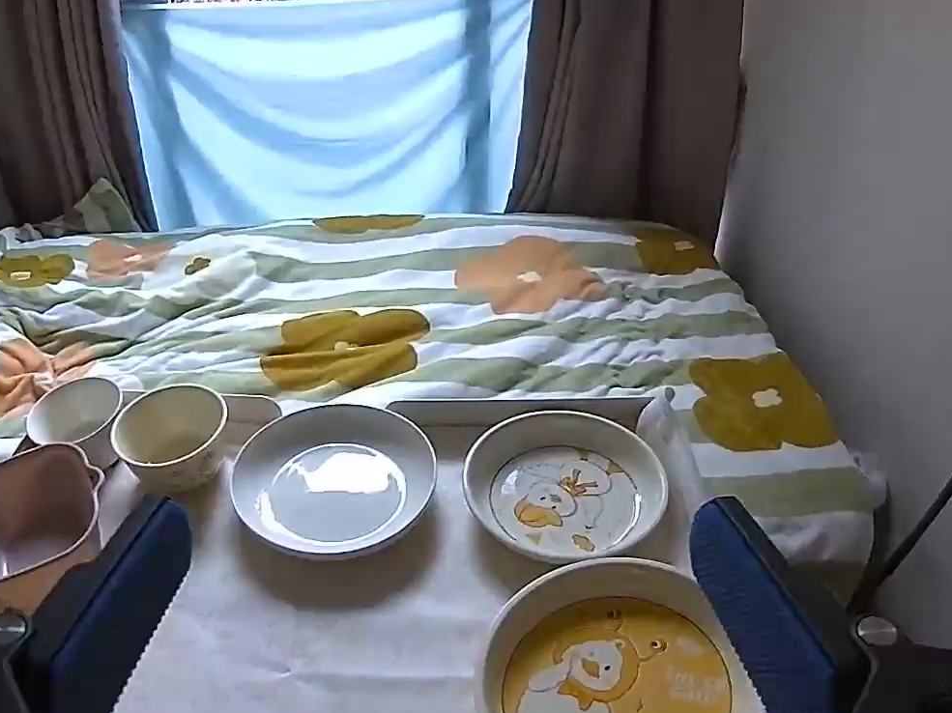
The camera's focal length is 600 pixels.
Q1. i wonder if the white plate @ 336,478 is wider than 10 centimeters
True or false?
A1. True

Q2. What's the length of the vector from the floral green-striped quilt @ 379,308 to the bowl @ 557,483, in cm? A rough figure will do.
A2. 65 centimeters

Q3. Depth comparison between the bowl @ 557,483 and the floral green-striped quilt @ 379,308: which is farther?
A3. The floral green-striped quilt

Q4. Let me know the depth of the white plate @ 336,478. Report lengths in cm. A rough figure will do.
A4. 50 centimeters

